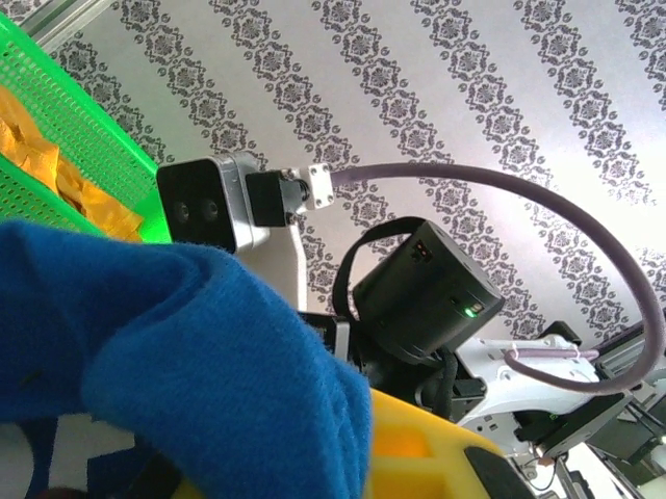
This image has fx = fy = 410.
Work out which of the surface at (513, 395) and the surface at (619, 309) is closer to the camera. Answer in JSON.
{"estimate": "surface at (513, 395)"}
Out of the surface at (163, 191) and the surface at (640, 417), which one is the farther away? Answer in JSON.
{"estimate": "surface at (640, 417)"}
How far off is the surface at (559, 435) from whoever took this picture (centimetres)? Answer in JSON.
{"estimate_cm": 39.5}
From the camera, how far is the surface at (96, 315) (centimetres)? Answer in JSON.
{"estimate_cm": 6.9}
The surface at (585, 378): less than 17 cm from camera? Answer in JSON.
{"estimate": false}
